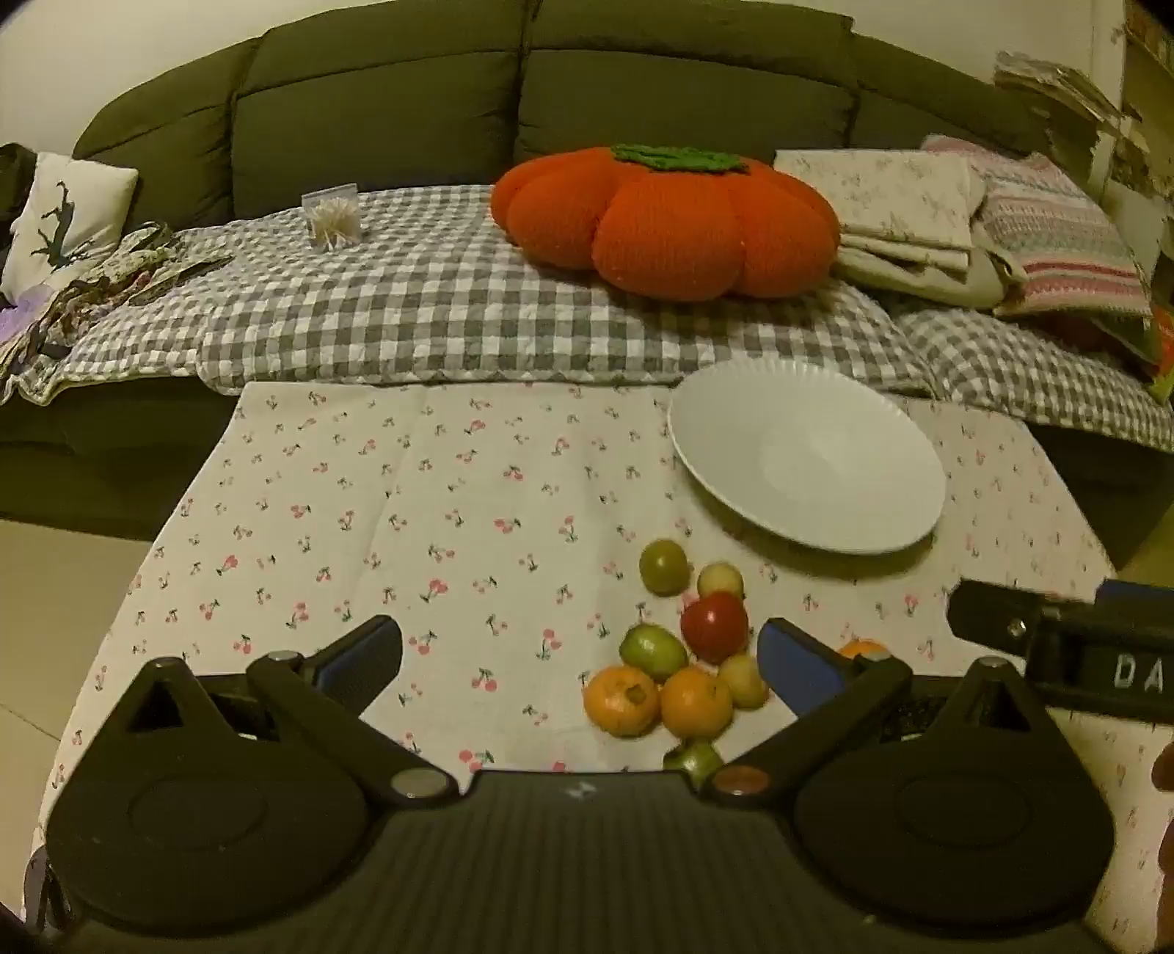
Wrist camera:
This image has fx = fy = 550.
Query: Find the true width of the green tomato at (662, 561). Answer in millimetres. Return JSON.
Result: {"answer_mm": 29}
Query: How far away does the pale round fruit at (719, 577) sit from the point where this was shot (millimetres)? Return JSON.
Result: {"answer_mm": 304}
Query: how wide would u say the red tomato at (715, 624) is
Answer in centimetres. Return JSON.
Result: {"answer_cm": 3.5}
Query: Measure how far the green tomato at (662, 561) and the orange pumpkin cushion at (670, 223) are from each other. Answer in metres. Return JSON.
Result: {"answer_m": 0.279}
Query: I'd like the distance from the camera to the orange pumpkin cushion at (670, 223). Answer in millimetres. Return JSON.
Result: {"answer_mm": 407}
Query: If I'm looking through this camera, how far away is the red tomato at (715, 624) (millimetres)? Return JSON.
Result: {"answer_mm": 274}
